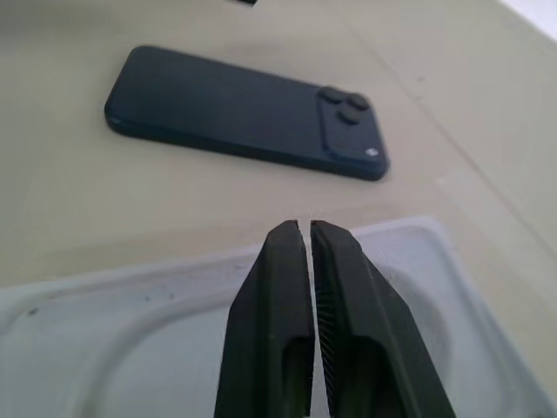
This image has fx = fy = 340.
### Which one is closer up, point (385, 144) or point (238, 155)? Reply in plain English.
Comparing how far point (385, 144) and point (238, 155) are from the camera, the nearer is point (238, 155).

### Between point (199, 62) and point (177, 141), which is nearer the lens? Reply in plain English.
Between point (177, 141) and point (199, 62), the lens is nearest to point (177, 141).

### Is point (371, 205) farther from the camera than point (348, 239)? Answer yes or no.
yes

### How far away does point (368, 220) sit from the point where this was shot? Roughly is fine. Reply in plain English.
Point (368, 220) lies at roughly 7 in from the camera.

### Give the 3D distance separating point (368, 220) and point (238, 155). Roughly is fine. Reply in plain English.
Between point (368, 220) and point (238, 155), the distance is 3 in.

